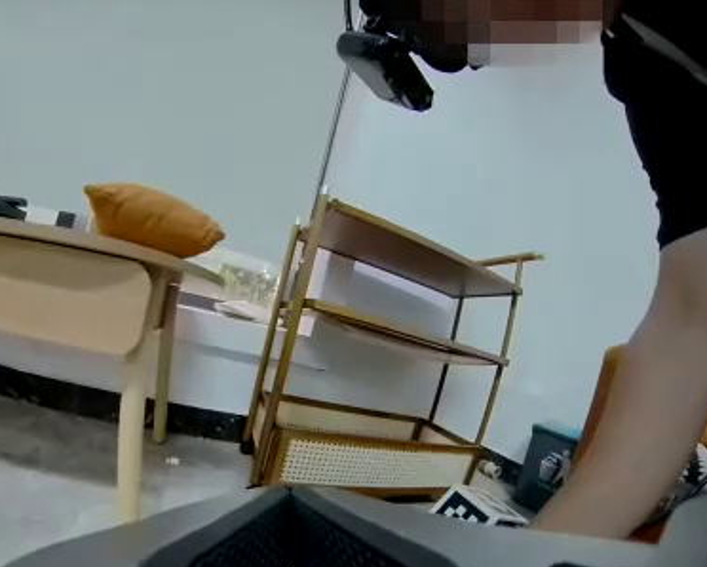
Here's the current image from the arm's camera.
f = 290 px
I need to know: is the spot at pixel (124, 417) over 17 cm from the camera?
yes
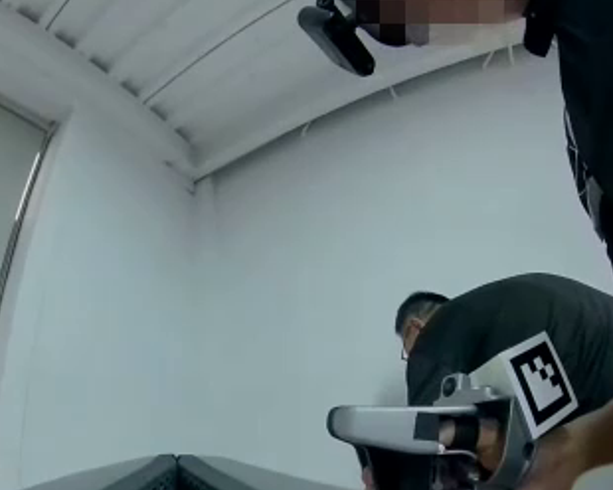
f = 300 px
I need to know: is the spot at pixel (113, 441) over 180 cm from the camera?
no
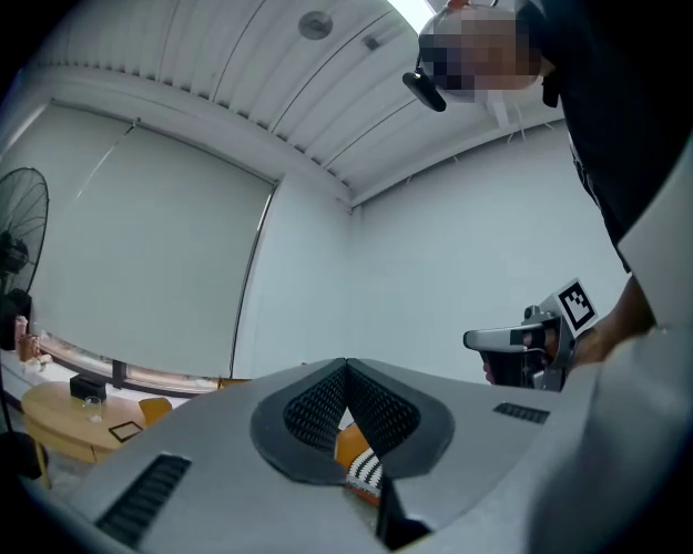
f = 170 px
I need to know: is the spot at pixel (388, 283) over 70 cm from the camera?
yes
